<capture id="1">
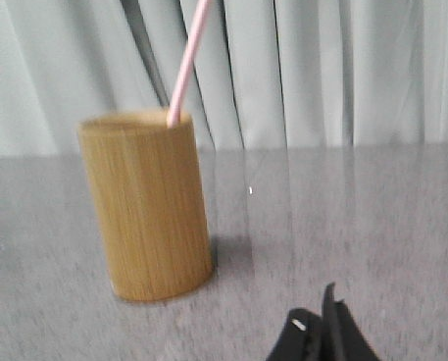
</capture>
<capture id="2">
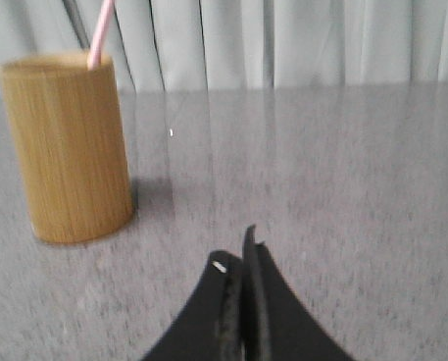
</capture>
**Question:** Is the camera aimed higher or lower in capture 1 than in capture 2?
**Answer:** Higher.

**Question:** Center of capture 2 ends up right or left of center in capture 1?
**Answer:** Right.

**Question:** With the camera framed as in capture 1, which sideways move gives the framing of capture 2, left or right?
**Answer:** Right.

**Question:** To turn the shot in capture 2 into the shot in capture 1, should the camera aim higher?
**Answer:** Yes.

